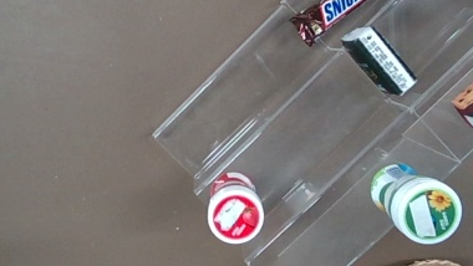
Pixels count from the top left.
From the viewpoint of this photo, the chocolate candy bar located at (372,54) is 46.0 centimeters away.
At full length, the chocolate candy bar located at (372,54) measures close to 7.7 centimeters.
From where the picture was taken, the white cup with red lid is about 43.2 centimeters away.
